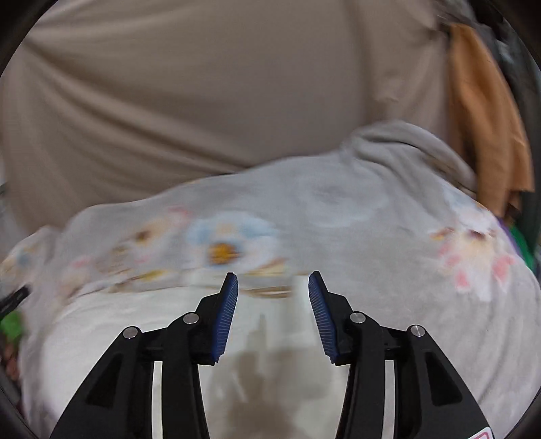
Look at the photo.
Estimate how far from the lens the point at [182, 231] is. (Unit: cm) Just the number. 39.6
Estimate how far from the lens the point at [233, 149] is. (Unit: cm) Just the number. 50.0
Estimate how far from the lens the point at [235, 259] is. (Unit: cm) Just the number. 33.7
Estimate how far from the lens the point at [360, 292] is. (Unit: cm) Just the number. 24.3
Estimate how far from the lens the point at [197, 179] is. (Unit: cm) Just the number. 54.5
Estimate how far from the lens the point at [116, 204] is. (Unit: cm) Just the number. 53.7
